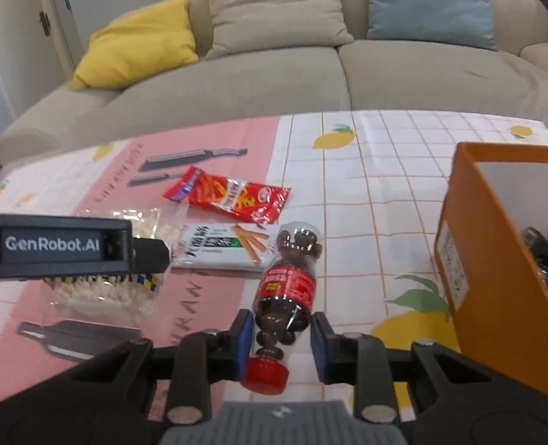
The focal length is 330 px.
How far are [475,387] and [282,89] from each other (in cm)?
68.0

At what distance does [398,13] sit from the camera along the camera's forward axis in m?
0.869

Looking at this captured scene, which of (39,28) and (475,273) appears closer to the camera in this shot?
(475,273)

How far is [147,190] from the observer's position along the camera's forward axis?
0.439 m

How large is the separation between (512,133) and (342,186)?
339 millimetres

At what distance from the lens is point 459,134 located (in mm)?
438

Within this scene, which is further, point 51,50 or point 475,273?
point 51,50

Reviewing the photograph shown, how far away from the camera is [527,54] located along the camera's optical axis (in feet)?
2.818

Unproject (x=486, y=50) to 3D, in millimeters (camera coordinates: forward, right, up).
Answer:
(788, 667, 561)

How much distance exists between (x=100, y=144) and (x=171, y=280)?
1.596 ft

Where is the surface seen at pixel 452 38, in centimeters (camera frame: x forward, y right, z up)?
(84.0, 57.1, 61.0)

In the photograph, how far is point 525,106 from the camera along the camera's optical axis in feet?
1.680

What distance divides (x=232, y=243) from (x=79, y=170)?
1.396 feet

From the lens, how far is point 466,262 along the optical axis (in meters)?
0.199

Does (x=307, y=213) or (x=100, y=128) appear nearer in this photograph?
(x=307, y=213)

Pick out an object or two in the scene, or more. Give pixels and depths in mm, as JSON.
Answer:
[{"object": "bag", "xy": [111, 292], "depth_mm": 139}, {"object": "orange box", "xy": [486, 278], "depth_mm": 168}]

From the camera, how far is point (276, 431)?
0.162 feet

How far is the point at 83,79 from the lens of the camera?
89.0cm
